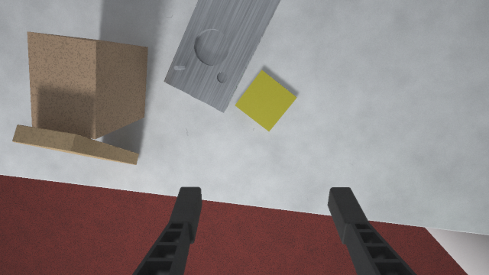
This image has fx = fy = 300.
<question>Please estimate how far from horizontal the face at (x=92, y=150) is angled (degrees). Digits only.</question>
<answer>90</answer>
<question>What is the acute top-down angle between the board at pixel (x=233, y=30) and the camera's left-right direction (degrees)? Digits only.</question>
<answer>63</answer>
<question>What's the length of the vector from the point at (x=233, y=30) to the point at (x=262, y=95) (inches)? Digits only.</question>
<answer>2.8</answer>
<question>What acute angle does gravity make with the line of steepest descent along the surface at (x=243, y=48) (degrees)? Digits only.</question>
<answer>90</answer>
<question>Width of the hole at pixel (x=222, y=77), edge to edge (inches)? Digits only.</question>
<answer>0.4</answer>
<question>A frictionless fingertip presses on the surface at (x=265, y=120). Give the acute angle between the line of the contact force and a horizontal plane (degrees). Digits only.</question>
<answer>90</answer>
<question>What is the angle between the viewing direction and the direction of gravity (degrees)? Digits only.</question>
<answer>16</answer>
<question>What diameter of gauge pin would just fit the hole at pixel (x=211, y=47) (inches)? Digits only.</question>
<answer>1.4</answer>
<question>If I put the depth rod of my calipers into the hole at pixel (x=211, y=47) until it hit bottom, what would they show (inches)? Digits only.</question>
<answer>0.4</answer>
